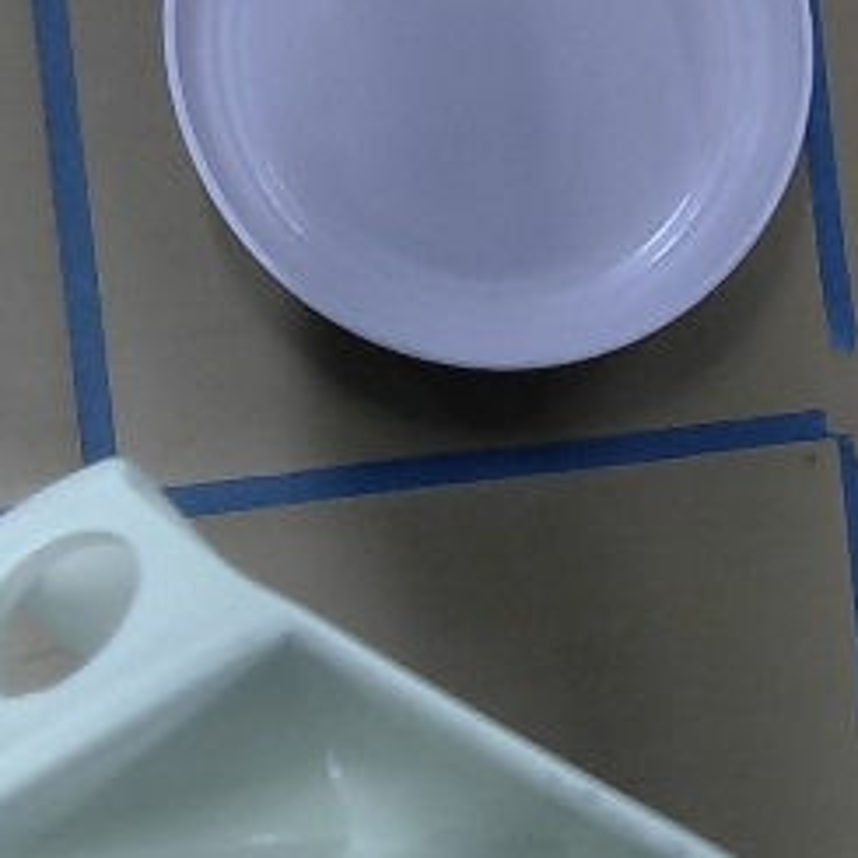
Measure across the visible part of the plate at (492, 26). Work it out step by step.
Physical size ≈ 19.7 cm
Edge pixels: (166, 35), (810, 35)
Apparent size = 810 − 166 = 644 px
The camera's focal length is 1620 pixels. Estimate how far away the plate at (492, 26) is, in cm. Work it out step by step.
Distance from the camera = focal length × physical size ÷ apparent size = 1620 × 19.7 ÷ 644 = 49.6 cm
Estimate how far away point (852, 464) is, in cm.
53.6
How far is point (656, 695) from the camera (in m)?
0.522
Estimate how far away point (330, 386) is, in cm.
50.0
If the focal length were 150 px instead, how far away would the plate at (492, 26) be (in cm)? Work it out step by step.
Distance from the camera = focal length × physical size ÷ apparent size = 150 × 19.7 ÷ 644 = 4.6 cm
